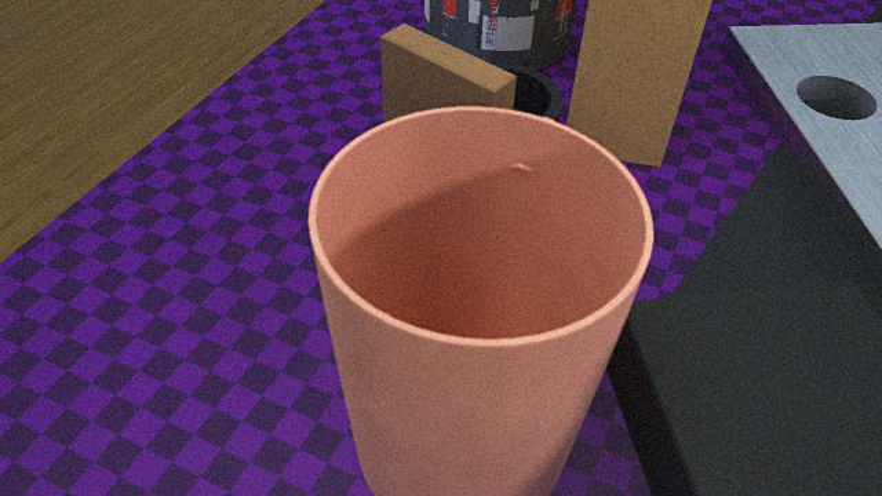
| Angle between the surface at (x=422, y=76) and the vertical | 0 deg |
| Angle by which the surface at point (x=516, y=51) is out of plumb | 0 deg |
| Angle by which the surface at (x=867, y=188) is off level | 0 deg |
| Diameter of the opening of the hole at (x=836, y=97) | 0.034m |
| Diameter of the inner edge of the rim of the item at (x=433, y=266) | 0.069m |
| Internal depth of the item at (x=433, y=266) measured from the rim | 0.092m |
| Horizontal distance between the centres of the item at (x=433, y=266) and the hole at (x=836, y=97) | 0.235m |
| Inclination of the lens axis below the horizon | 46 deg |
